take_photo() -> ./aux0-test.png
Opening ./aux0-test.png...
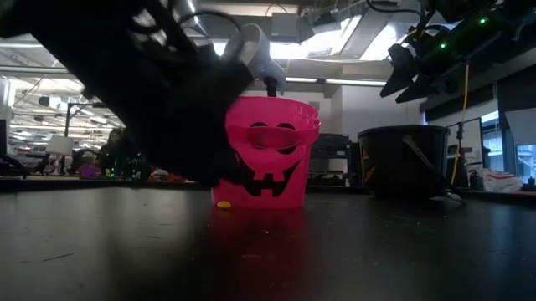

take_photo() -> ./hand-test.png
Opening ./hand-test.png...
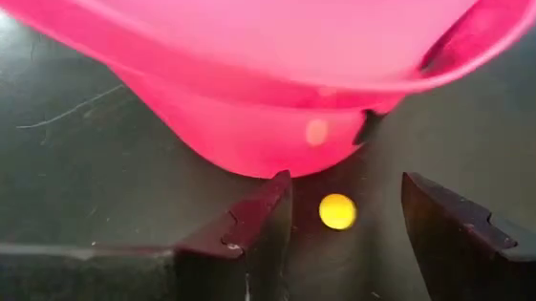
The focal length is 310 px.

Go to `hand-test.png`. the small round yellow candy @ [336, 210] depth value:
12.7 cm
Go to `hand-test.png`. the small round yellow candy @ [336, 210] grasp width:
1.6 cm
